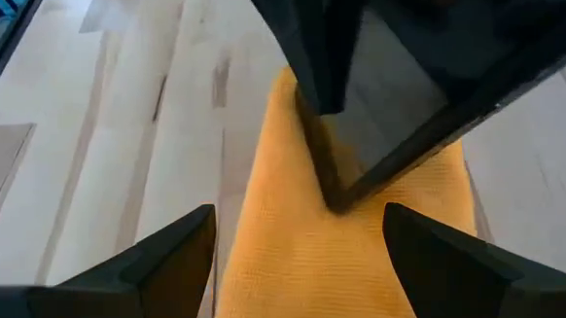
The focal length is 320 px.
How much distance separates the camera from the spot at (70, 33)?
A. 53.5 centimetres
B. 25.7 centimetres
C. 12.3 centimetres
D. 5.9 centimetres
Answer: B. 25.7 centimetres
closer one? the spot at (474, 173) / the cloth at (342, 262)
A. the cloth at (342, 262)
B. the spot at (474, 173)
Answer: A. the cloth at (342, 262)
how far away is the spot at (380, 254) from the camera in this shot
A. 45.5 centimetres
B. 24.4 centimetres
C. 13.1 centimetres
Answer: C. 13.1 centimetres
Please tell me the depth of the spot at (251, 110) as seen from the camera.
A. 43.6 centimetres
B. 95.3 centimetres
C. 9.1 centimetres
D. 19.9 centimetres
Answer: D. 19.9 centimetres
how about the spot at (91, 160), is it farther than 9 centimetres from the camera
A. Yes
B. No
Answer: A. Yes
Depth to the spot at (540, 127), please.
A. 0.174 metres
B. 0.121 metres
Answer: A. 0.174 metres
